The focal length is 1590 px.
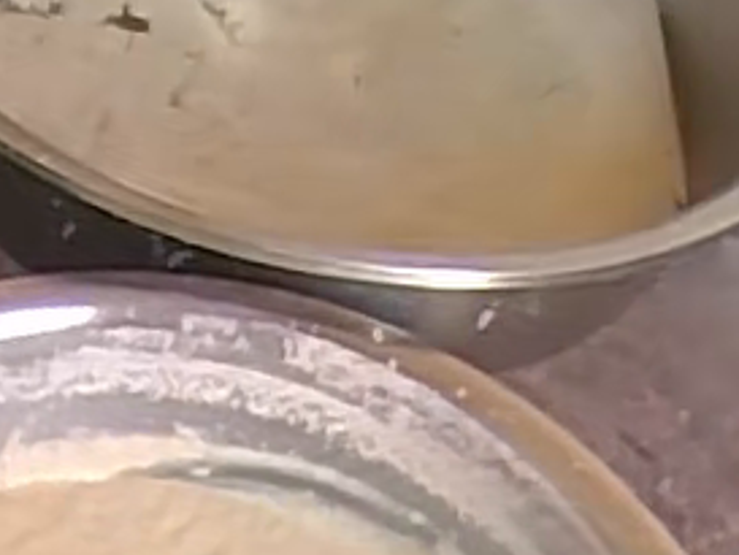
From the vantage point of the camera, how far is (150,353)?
0.883 meters

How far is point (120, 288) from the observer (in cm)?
87.2

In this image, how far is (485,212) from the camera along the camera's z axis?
119.9 cm

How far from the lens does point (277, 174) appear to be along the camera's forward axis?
3.836ft

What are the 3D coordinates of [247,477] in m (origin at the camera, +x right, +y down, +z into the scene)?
(-0.071, 0.115, 0.926)

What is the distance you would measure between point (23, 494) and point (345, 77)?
48.0cm

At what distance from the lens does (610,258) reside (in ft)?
2.934

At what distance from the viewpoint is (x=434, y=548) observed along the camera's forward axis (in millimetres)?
897

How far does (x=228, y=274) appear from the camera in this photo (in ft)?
2.924

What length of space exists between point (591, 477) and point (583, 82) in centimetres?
46.7

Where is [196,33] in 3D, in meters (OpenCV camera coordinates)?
(-0.139, -0.196, 1.269)

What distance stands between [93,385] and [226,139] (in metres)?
0.337

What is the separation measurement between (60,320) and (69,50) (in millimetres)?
440

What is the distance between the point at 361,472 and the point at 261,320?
0.337ft

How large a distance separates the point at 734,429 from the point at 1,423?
113.0cm

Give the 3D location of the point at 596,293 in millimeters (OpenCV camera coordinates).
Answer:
(127, 8, 938)

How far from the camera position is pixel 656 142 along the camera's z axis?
1.213 m

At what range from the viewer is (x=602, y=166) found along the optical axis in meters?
1.215

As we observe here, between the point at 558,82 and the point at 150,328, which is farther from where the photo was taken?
the point at 558,82
